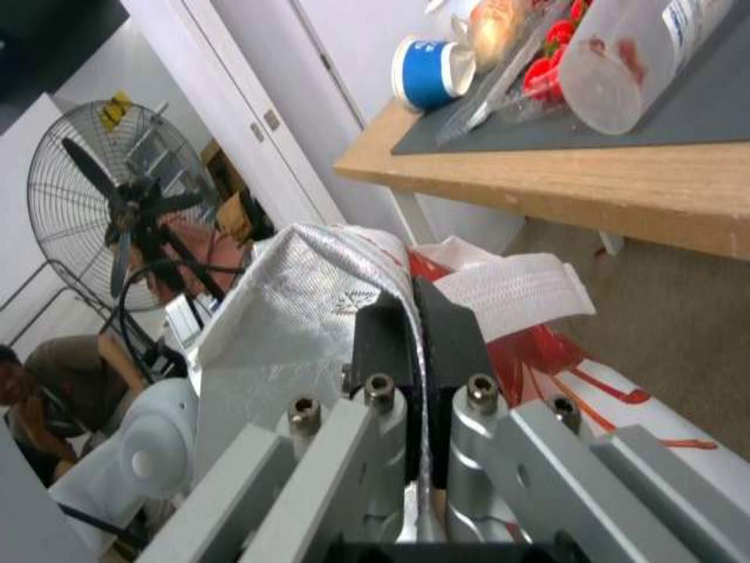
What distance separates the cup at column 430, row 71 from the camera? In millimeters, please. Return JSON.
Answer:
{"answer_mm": 534}
